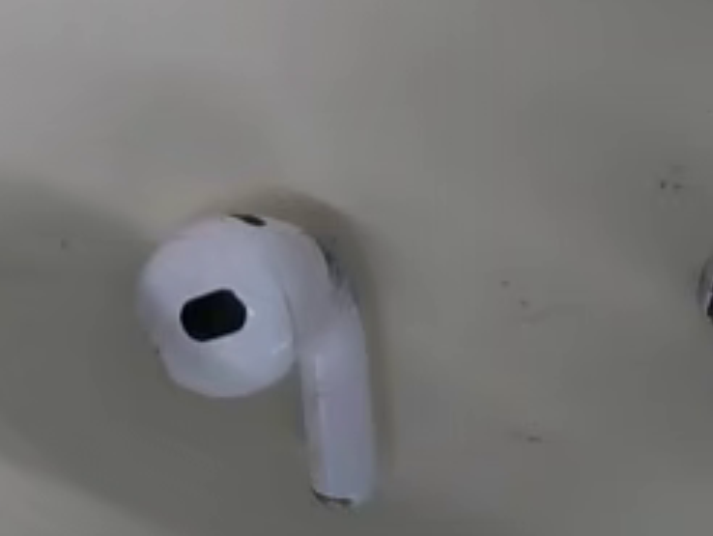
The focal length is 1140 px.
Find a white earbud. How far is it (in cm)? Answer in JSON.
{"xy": [242, 296], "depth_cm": 10.0}
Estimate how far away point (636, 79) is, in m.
0.094
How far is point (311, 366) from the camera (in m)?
0.103
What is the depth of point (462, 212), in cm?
9.9
